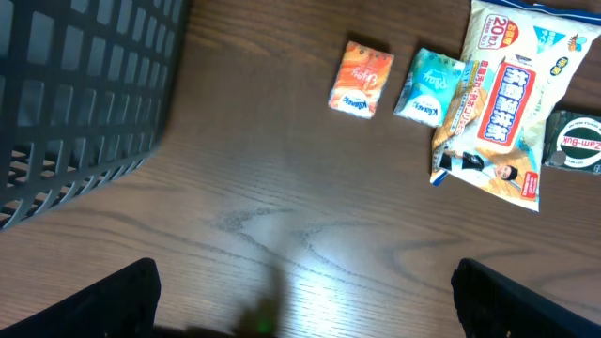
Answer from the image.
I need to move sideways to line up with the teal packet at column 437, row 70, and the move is 6 in to the right.
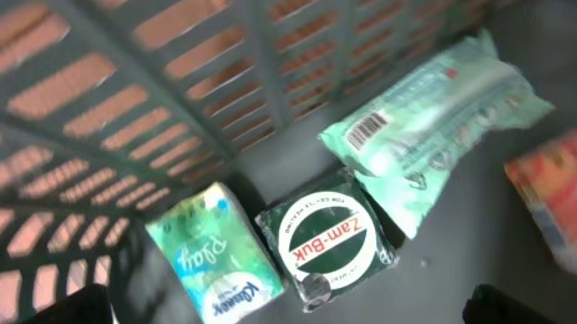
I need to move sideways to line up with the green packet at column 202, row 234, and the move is 2 in to the left.
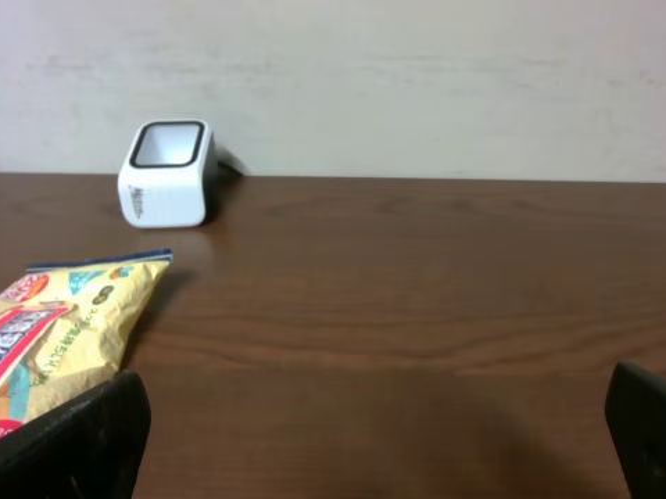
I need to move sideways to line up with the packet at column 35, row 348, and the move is 9 in to the left.
